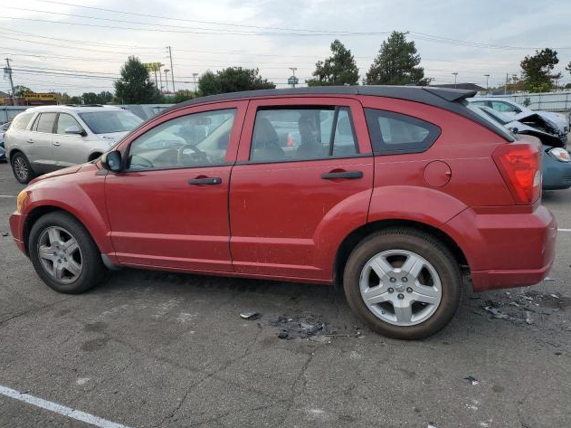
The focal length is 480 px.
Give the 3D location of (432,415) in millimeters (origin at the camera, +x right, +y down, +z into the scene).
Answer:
(778, 1071, 2539)

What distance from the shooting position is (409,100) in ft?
10.6

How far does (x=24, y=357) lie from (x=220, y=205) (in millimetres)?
1699

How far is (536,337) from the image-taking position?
3.31m

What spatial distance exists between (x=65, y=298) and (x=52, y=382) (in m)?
1.48

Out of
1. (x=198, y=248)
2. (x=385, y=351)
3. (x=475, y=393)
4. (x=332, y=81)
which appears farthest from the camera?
(x=332, y=81)

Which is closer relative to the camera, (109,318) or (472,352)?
(472,352)

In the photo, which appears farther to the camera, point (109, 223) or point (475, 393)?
point (109, 223)

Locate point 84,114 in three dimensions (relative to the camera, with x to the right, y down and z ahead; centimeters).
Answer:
(-428, -212, 1017)

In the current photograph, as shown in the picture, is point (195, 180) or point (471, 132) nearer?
point (471, 132)

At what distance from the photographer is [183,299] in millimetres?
4207

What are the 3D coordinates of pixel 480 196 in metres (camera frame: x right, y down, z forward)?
(1.22, -0.11, 3.00)

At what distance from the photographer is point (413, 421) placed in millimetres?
2506

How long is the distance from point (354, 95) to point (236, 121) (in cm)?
92

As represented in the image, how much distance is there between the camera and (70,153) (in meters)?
9.94

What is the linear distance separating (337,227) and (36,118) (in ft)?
32.8

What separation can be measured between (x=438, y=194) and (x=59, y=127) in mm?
9546

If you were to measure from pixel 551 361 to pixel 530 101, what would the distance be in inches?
1864

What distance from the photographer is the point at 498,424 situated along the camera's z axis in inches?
96.3

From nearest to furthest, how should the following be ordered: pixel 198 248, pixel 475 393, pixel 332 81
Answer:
pixel 475 393 → pixel 198 248 → pixel 332 81

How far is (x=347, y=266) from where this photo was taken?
11.0 feet

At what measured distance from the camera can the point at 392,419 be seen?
2.53m

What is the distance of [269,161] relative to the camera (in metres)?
3.52
